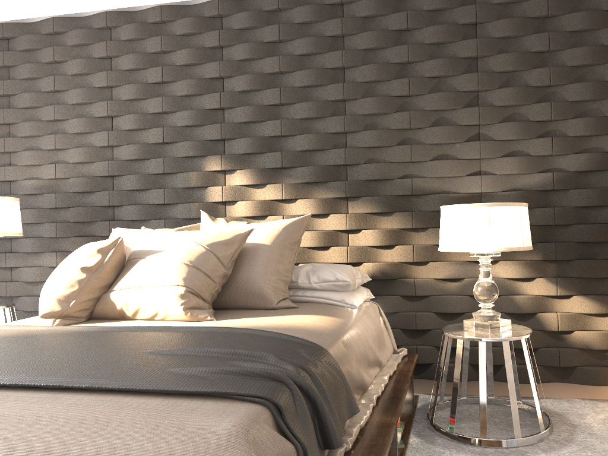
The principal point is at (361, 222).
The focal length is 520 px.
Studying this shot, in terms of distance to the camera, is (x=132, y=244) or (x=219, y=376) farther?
(x=132, y=244)

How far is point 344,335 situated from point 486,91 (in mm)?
1717

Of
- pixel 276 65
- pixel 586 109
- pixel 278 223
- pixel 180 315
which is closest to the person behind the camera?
pixel 180 315

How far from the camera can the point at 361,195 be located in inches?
124

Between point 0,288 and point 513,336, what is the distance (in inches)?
134

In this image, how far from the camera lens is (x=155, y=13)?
3410 millimetres

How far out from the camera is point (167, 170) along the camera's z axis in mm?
3377

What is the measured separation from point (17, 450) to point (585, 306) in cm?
267

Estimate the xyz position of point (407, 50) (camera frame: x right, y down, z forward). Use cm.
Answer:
(27, -103, 311)

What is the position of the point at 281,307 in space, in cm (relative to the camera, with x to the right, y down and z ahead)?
(-38, 41, 249)

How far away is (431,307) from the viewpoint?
3.08 metres

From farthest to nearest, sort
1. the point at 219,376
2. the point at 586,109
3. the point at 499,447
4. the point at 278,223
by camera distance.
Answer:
the point at 586,109 → the point at 278,223 → the point at 499,447 → the point at 219,376

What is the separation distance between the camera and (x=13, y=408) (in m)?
1.25

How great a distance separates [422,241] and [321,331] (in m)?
1.17

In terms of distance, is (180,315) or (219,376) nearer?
(219,376)

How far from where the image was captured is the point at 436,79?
3.11m

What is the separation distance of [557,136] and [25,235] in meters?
3.54

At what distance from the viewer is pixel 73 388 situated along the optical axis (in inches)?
52.1

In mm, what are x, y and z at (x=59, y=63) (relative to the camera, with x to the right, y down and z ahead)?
(-2071, -1093, 3579)

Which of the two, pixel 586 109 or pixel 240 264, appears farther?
pixel 586 109

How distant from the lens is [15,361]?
153 centimetres

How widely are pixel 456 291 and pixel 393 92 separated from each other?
1.24 metres

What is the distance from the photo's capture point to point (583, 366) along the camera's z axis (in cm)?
293
